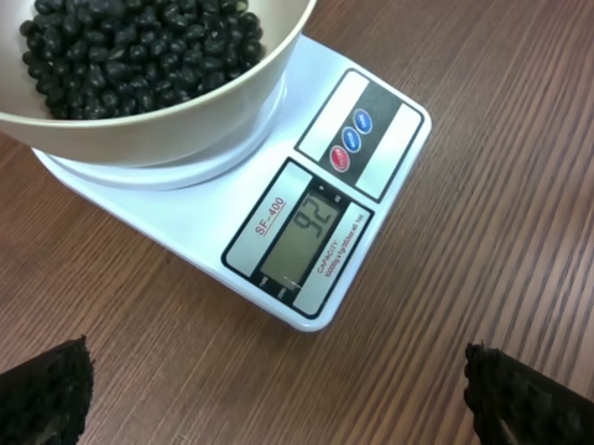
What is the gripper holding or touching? Nothing
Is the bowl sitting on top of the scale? Yes, the bowl is sitting on the scale.
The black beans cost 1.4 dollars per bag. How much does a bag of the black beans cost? 1.4 dollars
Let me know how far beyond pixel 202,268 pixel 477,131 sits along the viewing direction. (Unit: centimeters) That's about 6.4 cm.
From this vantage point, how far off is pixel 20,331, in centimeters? The depth is 19.6 cm.
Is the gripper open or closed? The gripper is open.
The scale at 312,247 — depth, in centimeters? Close to 20.8 cm.
